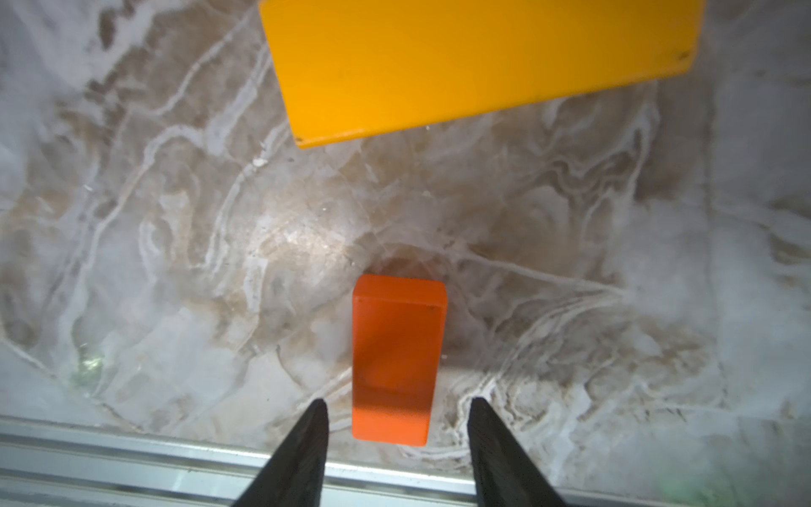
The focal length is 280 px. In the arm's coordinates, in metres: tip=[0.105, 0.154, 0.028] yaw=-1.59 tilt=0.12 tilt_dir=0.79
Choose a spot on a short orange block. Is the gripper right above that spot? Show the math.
Short orange block: at (397, 355)
Spot straight below the gripper: (402, 400)
Offset right in the picture ~ -0.001 m
Offset up in the picture ~ 0.018 m
Picture right, in the arm's axes = (cos(yaw), sin(yaw)) = (cos(-1.59), sin(-1.59)) = (-0.019, -1.000)
Picture up, in the arm's axes = (-sin(yaw), cos(yaw)) = (1.000, -0.019)
Move = offset right * picture right + offset up * picture up = -0.001 * (-0.019, -1.000) + 0.018 * (1.000, -0.019) = (0.018, 0.001) m
Goal = tip + move = (0.105, 0.154) + (0.018, 0.001) = (0.123, 0.155) m
Length of the move = sqrt(0.018**2 + 0.001**2) = 0.018 m
Lined up (within 0.02 m)? 0.018 < 0.02, so yes
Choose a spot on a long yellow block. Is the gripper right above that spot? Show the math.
Long yellow block: at (474, 66)
Spot straight below the gripper: (402, 400)
Offset right in the picture ~ 0.015 m
Offset up in the picture ~ 0.094 m
Picture right, in the arm's axes = (cos(yaw), sin(yaw)) = (cos(-1.59), sin(-1.59)) = (-0.019, -1.000)
Picture up, in the arm's axes = (-sin(yaw), cos(yaw)) = (1.000, -0.019)
Move = offset right * picture right + offset up * picture up = 0.015 * (-0.019, -1.000) + 0.094 * (1.000, -0.019) = (0.094, -0.017) m
Goal = tip + move = (0.105, 0.154) + (0.094, -0.017) = (0.199, 0.137) m
Length of the move = sqrt(0.094**2 + (-0.017)**2) = 0.096 m
Lined up (within 0.02 m)? 0.096 >= 0.02, so no
